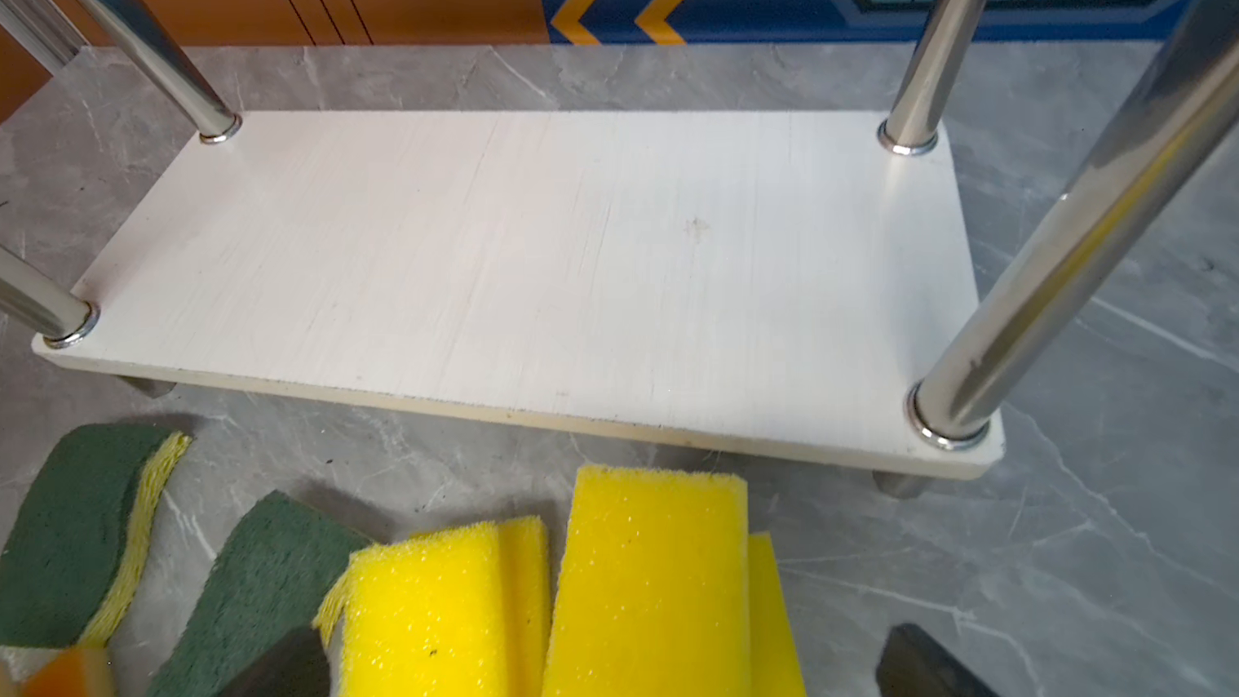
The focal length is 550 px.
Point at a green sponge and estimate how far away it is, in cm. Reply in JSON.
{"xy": [55, 597], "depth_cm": 27.7}
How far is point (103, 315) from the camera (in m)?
0.318
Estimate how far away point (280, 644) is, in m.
0.086
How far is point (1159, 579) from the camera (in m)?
0.241
